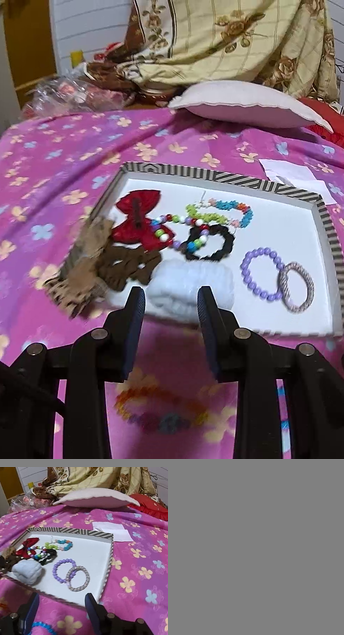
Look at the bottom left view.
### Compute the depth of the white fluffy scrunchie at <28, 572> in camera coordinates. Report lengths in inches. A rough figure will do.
8 inches from the camera.

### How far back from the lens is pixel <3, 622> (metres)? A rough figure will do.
Roughly 0.05 metres from the viewpoint.

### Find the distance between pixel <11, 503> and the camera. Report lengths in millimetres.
714 millimetres or so.

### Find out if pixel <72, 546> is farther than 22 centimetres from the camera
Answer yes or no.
Yes.

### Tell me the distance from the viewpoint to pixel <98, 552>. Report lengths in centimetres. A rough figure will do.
Looks like 30 centimetres.

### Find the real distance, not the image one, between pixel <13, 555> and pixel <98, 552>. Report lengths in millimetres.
274 millimetres or so.

